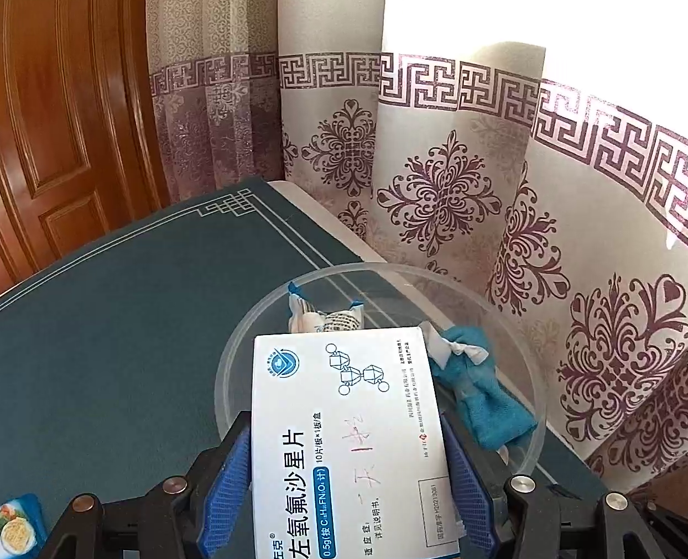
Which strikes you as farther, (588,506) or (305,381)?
(305,381)

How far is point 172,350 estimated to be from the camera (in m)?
0.263

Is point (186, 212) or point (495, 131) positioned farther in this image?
point (186, 212)

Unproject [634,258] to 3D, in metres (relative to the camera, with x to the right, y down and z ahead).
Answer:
(0.166, -0.020, 0.144)

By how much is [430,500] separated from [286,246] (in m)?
0.321

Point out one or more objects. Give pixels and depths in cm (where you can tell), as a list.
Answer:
- clear plastic bowl [536, 392]
- blue-green table [100, 353]: 25.4 cm
- white medicine box [349, 464]: 9.3 cm

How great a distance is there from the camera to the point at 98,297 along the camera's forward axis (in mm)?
311

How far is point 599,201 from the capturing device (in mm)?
175

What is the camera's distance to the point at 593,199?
0.586 ft

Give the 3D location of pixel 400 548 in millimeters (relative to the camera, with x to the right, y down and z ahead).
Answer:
(16, 77, 75)

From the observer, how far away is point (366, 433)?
3.90 inches

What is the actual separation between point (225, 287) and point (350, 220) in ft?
0.861

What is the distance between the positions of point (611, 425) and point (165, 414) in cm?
32.8

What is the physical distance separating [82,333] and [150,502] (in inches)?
12.01

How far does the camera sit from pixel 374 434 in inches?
3.90

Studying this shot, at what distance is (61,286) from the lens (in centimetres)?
32.5

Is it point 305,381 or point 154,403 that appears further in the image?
point 154,403

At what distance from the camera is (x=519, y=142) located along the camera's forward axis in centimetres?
27.6
